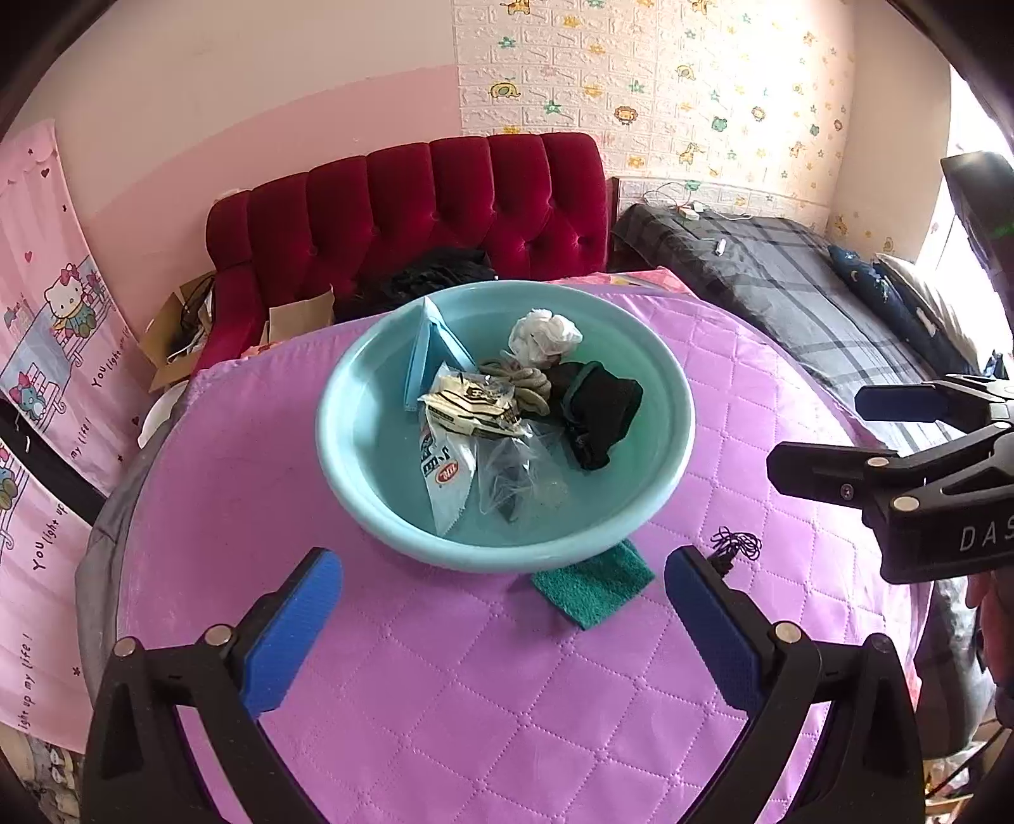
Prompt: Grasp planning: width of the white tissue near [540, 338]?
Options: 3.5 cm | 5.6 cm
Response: 5.6 cm

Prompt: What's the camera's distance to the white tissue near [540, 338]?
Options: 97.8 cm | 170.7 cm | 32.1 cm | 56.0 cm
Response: 32.1 cm

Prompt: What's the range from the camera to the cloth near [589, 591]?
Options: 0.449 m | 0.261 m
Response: 0.261 m

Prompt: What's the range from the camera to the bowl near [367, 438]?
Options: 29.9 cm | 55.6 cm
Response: 29.9 cm

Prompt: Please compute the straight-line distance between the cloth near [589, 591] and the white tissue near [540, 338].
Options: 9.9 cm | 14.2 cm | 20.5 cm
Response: 20.5 cm

